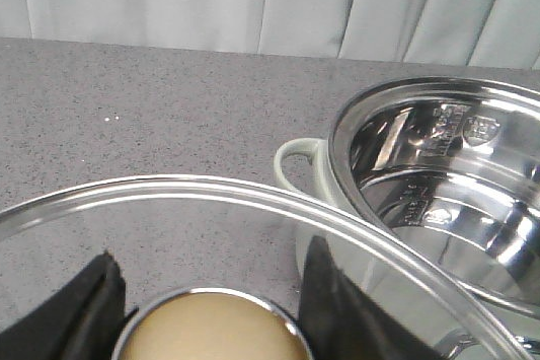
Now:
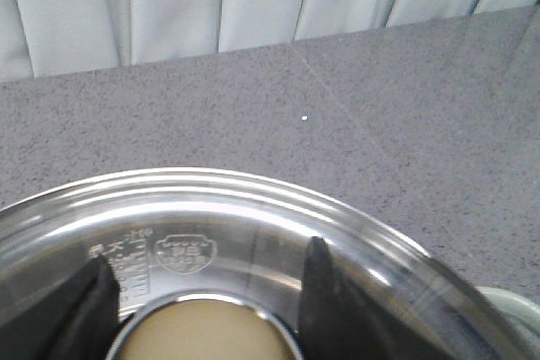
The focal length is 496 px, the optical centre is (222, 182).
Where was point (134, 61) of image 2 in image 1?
[406, 59]
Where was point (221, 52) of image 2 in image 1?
[471, 65]
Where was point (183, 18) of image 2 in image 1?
[452, 35]
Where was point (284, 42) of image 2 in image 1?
[522, 68]
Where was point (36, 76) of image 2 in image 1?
[340, 57]
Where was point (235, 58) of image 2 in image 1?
[482, 70]
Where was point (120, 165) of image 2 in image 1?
hidden
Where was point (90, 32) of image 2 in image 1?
[386, 33]
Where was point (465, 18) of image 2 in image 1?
out of view
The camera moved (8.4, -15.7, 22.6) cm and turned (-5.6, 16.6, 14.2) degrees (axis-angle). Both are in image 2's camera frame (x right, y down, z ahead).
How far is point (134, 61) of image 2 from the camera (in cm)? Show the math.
In image 1: (406, 59)
Lens distortion: small
Corrected for the turn = (406, 59) rotated by (5.6, -16.6, -14.2) degrees = (219, -9)
Shift in x = 219 - 134 = 85 px
Pixels from centre = 219 - 222 = -3 px
Depth = (focal length * move right - pixels from centre * move ahead) / shift = (496 * 8.4 - (-3) * 22.6) / 85 = (4166.4 - (-67.8)) / 85 = 4234.2 / 85 = 49.8 cm
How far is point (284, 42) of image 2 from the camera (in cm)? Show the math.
In image 1: (522, 68)
Lens distortion: small
Corrected for the turn = (522, 68) rotated by (5.6, -16.6, -14.2) degrees = (320, -17)
Shift in y = -17 - 42 = -59 px
Pixels from centre = -17 - 182 = -199 px
Depth = (focal length * move down - pixels from centre * move ahead) / shift = (496 * (-15.7) - (-199) * 22.6) / (-59) = (-7787.2 - (-4497.4)) / (-59) = -3289.8 / (-59) = 55.8 cm
